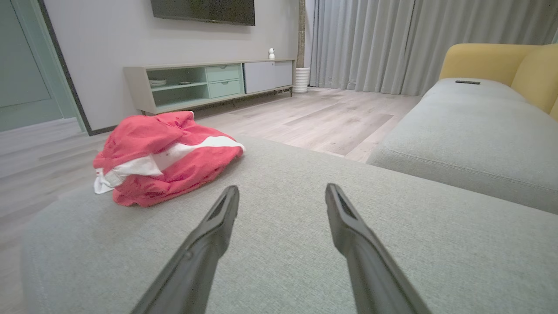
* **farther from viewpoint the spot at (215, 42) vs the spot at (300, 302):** the spot at (215, 42)
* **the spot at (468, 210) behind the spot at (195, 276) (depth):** 21.0 cm
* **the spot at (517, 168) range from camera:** 44.9 cm
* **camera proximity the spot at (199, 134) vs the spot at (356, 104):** the spot at (199, 134)
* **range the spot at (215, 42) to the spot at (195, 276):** 288.0 cm
